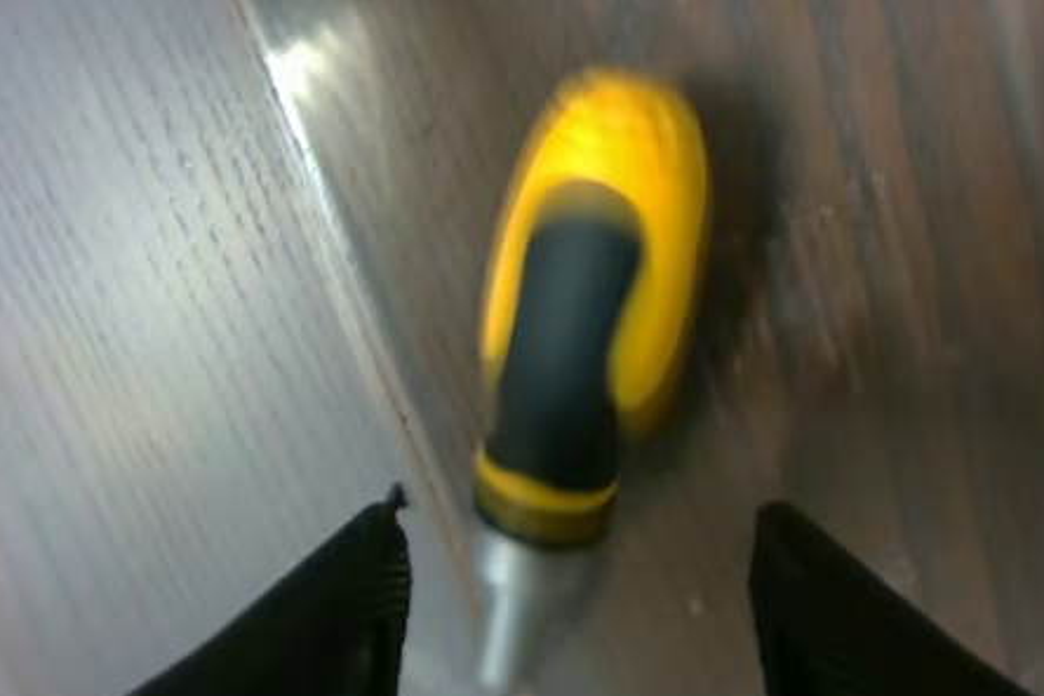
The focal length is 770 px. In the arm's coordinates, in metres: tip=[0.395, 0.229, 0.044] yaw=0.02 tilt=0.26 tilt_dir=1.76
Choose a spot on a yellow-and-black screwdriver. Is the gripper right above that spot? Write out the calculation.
Yellow-and-black screwdriver: at (596, 257)
Spot straight below the gripper: (582, 483)
Offset right in the image ~ 0.002 m
Offset up in the image ~ 0.036 m
Image right, in the arm's axes = (cos(yaw), sin(yaw)) = (cos(0.02), sin(0.02)) = (1.000, 0.020)
Image up, in the arm's axes = (-sin(yaw), cos(yaw)) = (-0.020, 1.000)
Move = offset right * image right + offset up * image up = 0.002 * (1.000, 0.020) + 0.036 * (-0.020, 1.000) = (0.001, 0.036) m
Target = tip + move = (0.395, 0.229) + (0.001, 0.036) = (0.396, 0.265) m
Length of the move = sqrt(0.001**2 + 0.036**2) = 0.036 m
Lined up (within 0.02 m)? 0.036 >= 0.02, so no
